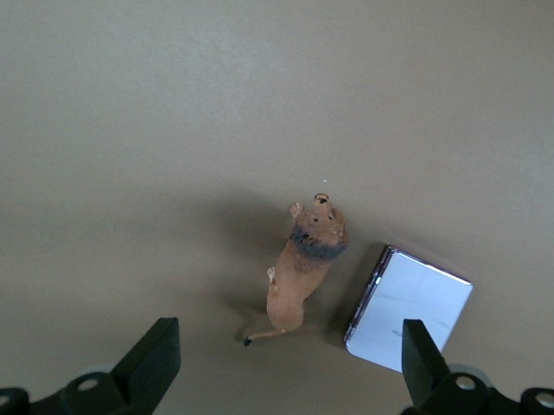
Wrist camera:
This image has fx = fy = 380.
Q: sideways and vertical correction to aim the gripper at the whole statue seen at (x=304, y=272), in cm?
A: 0.3 centimetres right, then 0.4 centimetres up.
Q: Please estimate how far the whole statue seen at (x=304, y=272) lies ahead of the gripper tips along its pointing axis.
[A] 2.0 centimetres
[B] 6.3 centimetres
[C] 3.6 centimetres
[D] 11.2 centimetres
A: [B]
